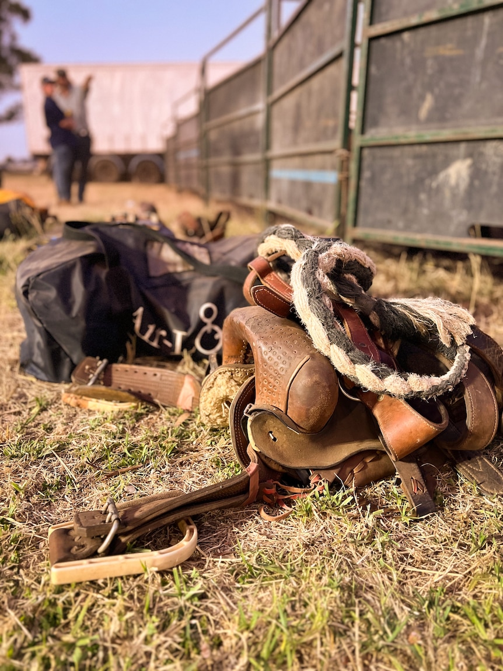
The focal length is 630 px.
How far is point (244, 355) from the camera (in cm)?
130.6
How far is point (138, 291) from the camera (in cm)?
154.2
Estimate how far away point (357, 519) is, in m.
1.099
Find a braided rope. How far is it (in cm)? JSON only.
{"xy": [389, 315], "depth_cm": 120.2}
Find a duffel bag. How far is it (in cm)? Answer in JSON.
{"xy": [126, 296], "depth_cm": 152.5}
